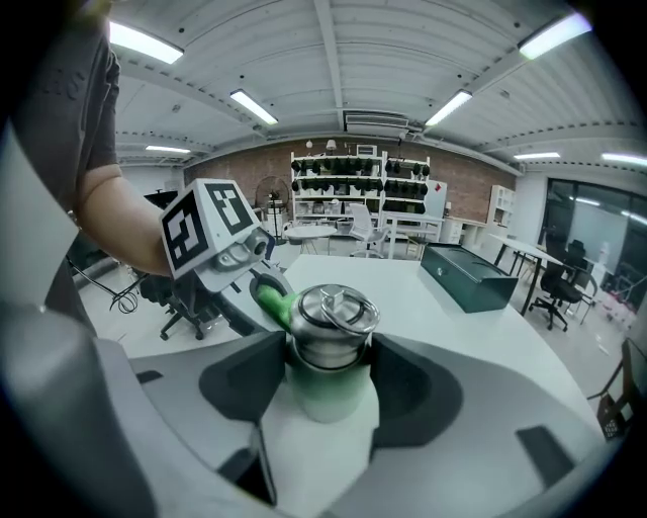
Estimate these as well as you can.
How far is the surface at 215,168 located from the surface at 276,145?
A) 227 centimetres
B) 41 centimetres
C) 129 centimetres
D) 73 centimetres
A
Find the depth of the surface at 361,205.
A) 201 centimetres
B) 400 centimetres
A
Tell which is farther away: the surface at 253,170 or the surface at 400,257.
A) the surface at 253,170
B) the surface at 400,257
A
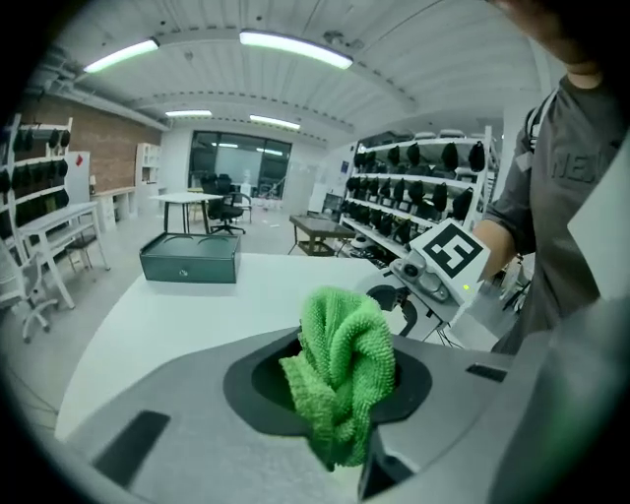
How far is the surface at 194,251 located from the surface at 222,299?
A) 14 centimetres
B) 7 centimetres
A
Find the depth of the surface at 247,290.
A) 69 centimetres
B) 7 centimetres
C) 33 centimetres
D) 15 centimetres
C
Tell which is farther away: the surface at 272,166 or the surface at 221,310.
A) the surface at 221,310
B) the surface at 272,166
B
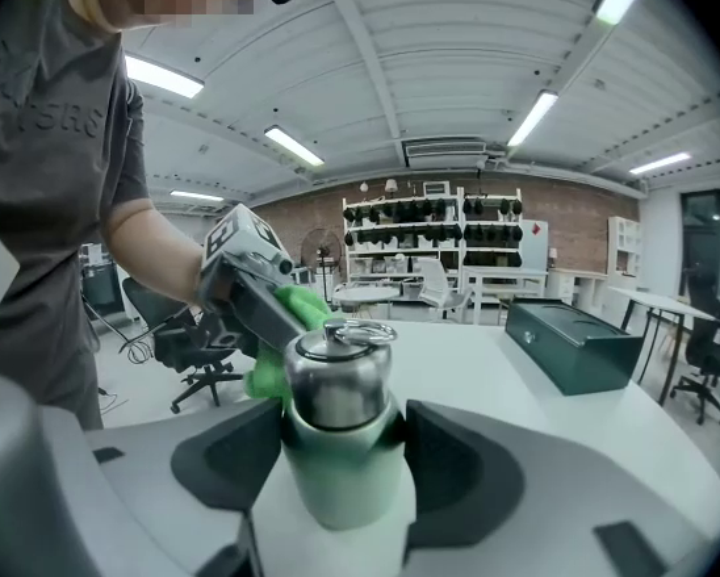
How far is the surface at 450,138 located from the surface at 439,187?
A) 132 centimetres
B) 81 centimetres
B
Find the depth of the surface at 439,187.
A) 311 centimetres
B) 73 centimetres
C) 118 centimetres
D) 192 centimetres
A
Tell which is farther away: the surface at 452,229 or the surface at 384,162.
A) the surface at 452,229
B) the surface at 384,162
B
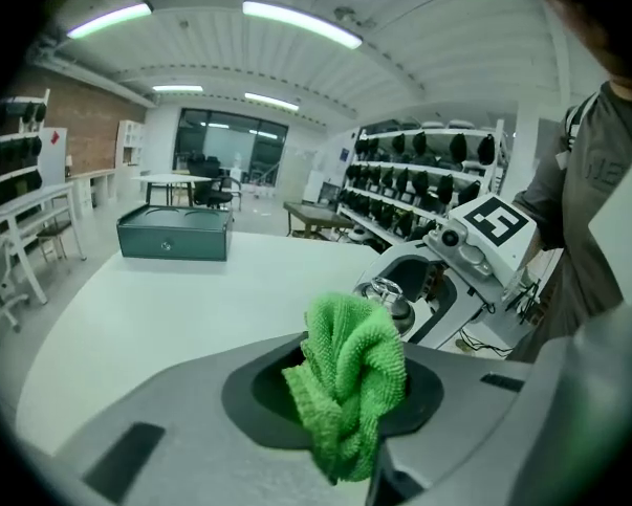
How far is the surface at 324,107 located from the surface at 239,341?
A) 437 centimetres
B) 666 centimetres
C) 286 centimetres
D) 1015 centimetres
A
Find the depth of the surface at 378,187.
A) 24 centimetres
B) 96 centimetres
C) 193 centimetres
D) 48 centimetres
C
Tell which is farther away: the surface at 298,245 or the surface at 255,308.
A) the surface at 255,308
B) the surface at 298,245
B
